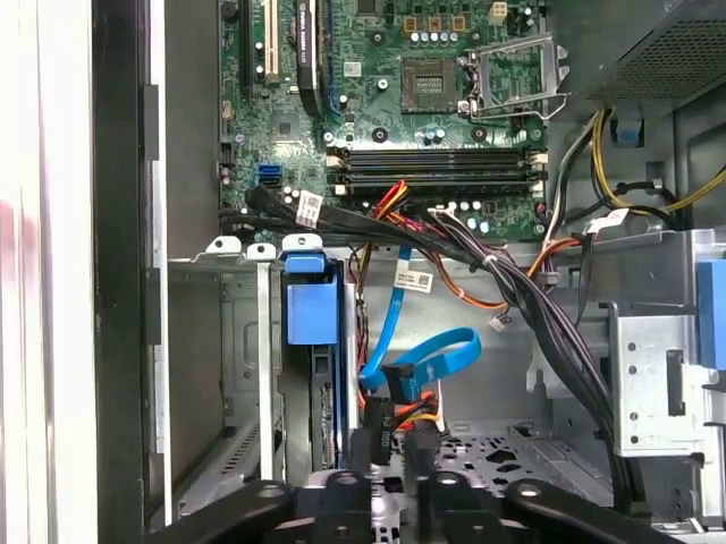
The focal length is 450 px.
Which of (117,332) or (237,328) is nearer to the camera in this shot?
(117,332)

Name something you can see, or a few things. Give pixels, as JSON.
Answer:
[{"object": "blue cable", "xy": [437, 355]}]

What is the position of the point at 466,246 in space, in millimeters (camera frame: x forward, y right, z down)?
(279, 66, -19)

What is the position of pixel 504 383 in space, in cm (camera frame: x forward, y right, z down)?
(35.5, 11.4, 8.4)

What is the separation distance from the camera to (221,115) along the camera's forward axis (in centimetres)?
34.1

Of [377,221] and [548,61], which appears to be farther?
[548,61]

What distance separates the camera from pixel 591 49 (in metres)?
0.286

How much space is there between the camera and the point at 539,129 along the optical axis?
341mm

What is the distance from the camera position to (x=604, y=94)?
0.306m

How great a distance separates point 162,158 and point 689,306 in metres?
0.236

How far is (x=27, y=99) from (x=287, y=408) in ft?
1.128

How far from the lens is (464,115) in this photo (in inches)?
13.41

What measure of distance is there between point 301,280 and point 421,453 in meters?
0.094

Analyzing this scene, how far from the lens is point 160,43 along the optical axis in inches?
7.38

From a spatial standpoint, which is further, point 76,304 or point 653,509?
point 76,304

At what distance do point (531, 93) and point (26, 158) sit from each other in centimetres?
40.0

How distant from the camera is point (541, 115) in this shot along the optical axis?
1.088 ft

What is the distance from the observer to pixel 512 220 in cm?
34.1
